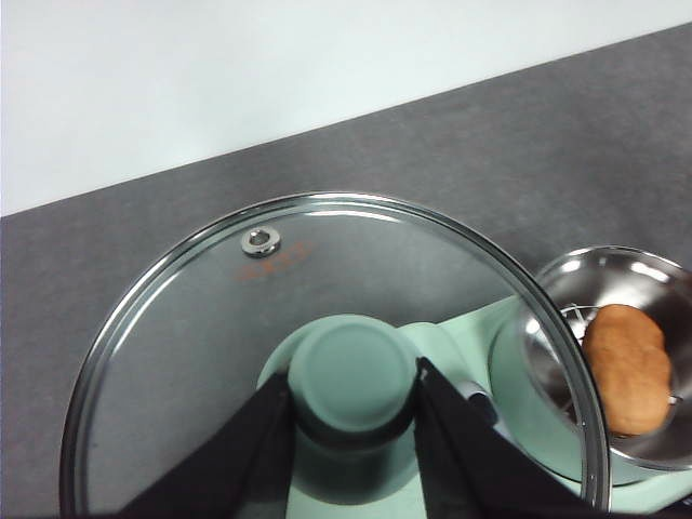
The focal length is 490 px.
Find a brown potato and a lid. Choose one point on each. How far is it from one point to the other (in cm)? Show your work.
Brown potato: pixel (623, 341), depth ≈ 34.2 cm
Lid: pixel (222, 310), depth ≈ 16.1 cm
Gap in the image plane ≈ 23.3 cm
Depth gap = 34.2 - 16.1 = 18.1 cm
Straight-line distance = sqrt(gap in the image plane^2 + depth gap^2) = sqrt(23.3^2 + 18.1^2) = 29.5 cm
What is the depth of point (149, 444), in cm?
14.4
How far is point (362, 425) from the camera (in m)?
0.103
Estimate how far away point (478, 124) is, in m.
0.629
